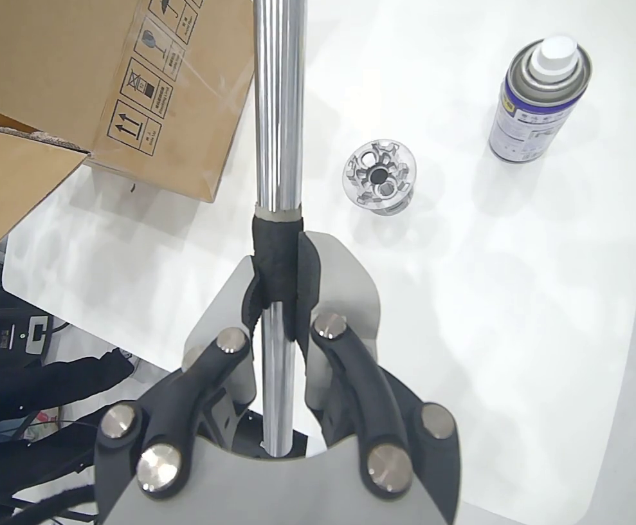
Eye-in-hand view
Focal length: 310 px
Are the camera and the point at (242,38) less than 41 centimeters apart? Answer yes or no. yes
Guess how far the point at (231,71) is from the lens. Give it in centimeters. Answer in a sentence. The photo places the point at (231,71) at a depth of 31.6 centimeters.
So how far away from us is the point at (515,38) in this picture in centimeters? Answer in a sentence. Looking through the camera, the point at (515,38) is about 26.3 centimeters away.
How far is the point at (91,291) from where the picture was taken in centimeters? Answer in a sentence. Relative to the camera, the point at (91,291) sits at a depth of 46.8 centimeters.
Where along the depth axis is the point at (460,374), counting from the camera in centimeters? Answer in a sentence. The camera is separated from the point at (460,374) by 27.1 centimeters.
